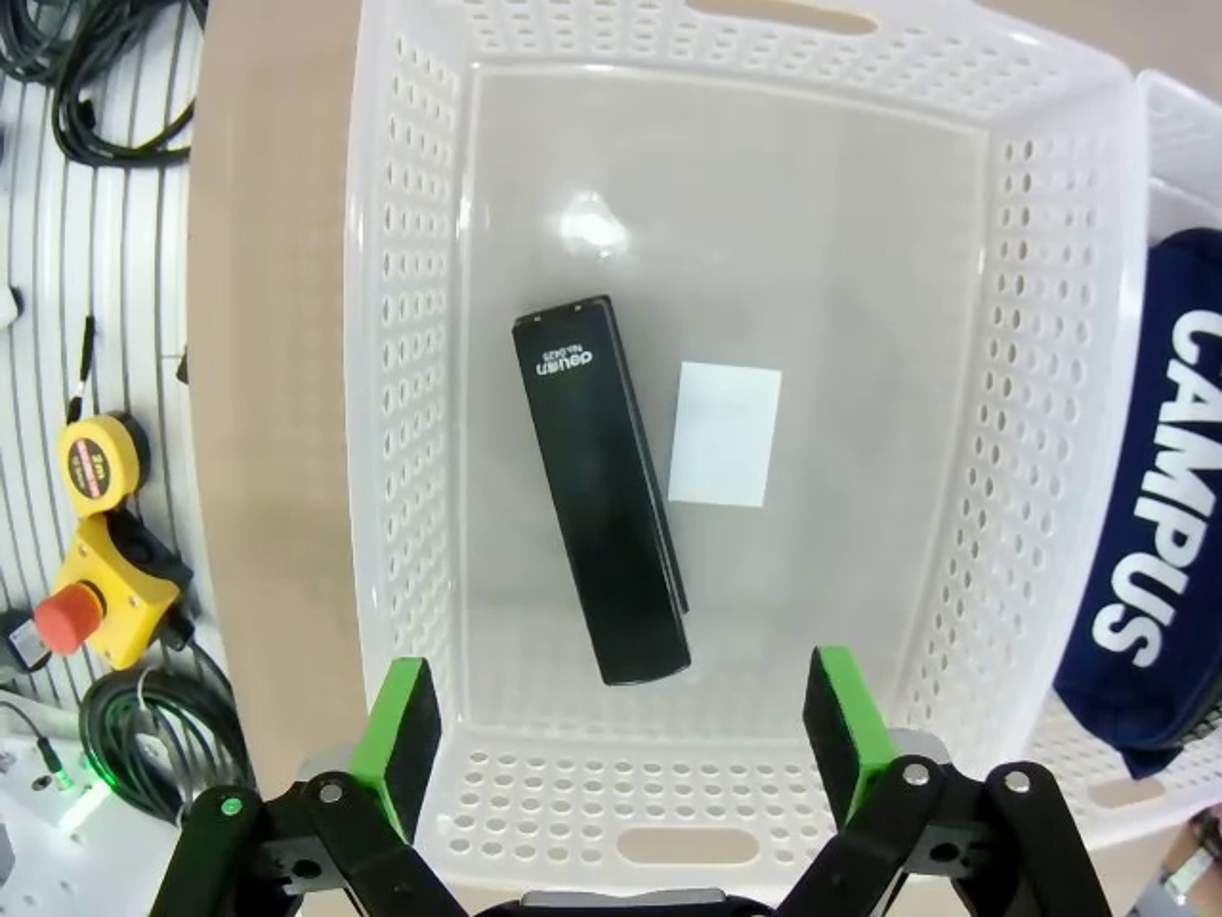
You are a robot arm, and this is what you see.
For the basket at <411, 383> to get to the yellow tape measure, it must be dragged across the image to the left.
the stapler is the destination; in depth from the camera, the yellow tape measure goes closer
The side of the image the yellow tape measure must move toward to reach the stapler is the right.
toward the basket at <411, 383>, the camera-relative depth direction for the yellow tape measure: closer
